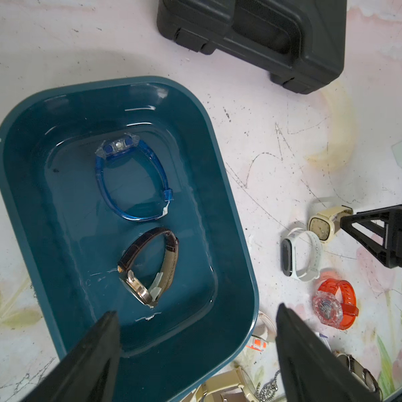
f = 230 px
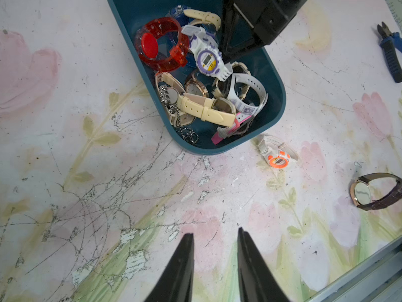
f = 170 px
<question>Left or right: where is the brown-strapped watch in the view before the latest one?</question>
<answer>left</answer>
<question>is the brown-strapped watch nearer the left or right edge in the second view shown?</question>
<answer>right</answer>
